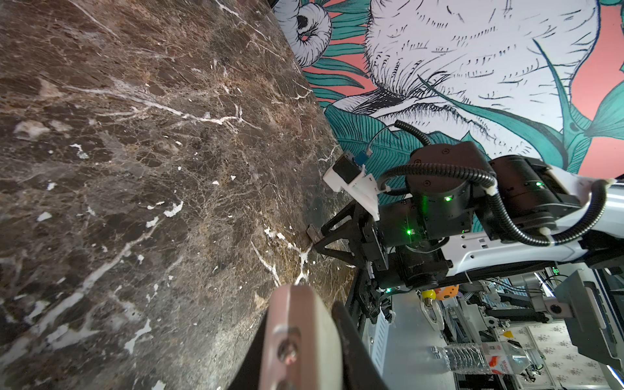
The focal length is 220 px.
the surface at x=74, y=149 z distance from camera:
6 inches
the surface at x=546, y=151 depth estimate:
21 inches
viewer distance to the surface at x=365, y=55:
26 inches
